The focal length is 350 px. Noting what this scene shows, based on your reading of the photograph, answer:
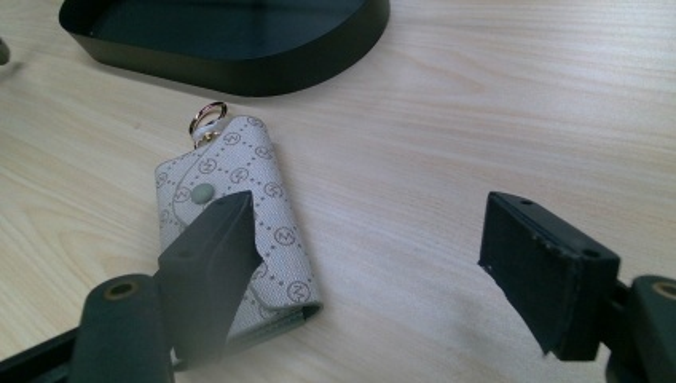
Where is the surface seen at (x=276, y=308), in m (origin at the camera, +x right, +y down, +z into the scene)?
(-0.021, 0.041, 0.122)

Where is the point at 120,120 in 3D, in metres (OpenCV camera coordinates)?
(-0.153, -0.051, 0.243)

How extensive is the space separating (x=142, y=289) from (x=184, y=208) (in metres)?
0.10

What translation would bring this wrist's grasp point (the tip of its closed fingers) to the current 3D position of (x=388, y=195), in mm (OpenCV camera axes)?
(15, -7, 52)

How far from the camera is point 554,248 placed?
6.8 cm

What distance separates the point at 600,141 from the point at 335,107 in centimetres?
13.2

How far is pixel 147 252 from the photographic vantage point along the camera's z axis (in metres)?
0.18

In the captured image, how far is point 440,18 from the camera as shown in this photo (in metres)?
0.22

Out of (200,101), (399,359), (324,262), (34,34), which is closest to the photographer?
(399,359)

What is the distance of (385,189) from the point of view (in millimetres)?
167

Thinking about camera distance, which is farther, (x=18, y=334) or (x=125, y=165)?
(x=125, y=165)

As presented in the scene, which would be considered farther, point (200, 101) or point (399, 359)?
point (200, 101)

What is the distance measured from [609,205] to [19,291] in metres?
0.29

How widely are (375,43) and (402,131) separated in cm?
7.8

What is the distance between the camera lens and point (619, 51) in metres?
0.18

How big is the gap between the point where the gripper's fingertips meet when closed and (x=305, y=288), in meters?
0.04

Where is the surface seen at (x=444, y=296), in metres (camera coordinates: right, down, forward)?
(0.042, 0.041, 0.136)

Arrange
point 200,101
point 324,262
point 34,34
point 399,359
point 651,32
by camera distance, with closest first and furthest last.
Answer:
point 399,359 → point 324,262 → point 651,32 → point 200,101 → point 34,34

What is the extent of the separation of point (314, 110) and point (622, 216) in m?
0.15

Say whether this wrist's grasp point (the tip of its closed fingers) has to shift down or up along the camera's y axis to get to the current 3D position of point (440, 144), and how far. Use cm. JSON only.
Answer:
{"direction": "up", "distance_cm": 3.2}

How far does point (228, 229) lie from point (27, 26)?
1.511ft

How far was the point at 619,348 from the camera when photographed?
0.06 meters

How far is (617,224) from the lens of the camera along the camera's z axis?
0.14 m

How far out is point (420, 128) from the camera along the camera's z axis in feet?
0.59

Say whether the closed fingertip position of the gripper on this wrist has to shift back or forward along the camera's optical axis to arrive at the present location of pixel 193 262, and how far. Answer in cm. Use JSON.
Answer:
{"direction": "back", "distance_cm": 4.7}

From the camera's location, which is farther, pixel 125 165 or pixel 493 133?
pixel 125 165

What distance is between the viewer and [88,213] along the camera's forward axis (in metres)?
0.20
